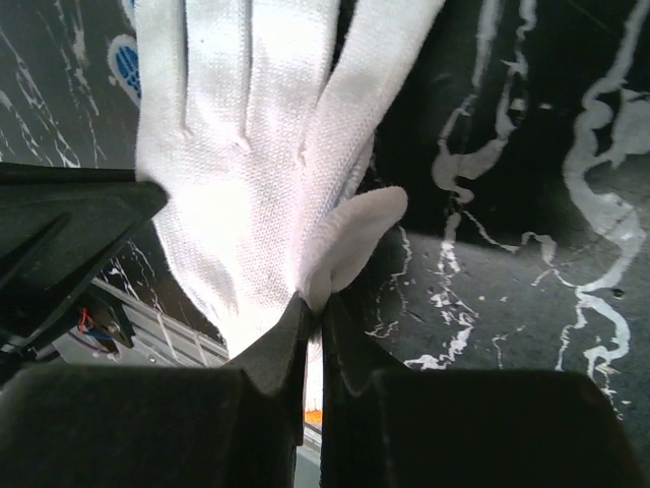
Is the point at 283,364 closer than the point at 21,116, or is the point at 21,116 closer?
the point at 283,364

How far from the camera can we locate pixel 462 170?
133mm

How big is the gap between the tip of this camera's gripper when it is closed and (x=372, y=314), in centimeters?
5.6

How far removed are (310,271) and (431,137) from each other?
6.1 cm

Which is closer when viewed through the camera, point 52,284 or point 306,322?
point 306,322

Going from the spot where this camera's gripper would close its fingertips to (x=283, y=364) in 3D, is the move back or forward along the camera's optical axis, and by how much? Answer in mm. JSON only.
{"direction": "back", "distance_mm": 70}

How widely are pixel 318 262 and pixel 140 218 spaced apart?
8.4 cm

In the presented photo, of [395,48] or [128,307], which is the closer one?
[395,48]

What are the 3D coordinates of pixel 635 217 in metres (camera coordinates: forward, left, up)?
(0.112, -0.088, 0.009)

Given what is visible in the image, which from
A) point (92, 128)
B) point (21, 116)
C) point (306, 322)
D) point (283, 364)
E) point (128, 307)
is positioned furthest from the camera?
point (128, 307)

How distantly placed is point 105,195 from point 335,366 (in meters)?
0.12

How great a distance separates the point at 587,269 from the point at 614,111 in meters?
0.05

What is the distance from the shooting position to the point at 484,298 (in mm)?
155

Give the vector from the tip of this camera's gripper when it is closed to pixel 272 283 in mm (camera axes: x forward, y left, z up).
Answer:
(7, 18, 6)

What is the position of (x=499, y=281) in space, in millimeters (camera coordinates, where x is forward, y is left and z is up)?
(147, -64, -12)

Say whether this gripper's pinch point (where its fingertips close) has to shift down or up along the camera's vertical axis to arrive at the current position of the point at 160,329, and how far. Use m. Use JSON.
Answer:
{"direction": "down", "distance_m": 0.057}

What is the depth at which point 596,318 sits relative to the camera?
13.4 cm

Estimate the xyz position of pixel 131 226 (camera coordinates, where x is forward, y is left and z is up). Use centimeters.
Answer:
(16.6, 8.1, 0.9)

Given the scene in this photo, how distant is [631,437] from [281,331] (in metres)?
0.15

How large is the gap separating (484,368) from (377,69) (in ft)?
0.45

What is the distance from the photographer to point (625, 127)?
103 millimetres

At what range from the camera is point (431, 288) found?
167 millimetres

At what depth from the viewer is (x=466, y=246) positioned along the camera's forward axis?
0.15 m

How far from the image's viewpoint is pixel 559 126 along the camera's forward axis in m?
0.11

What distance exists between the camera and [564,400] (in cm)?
3.1

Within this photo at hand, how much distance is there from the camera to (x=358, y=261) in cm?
14.4

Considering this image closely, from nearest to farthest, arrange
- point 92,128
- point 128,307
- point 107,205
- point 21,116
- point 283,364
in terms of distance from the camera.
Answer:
point 283,364
point 107,205
point 92,128
point 21,116
point 128,307
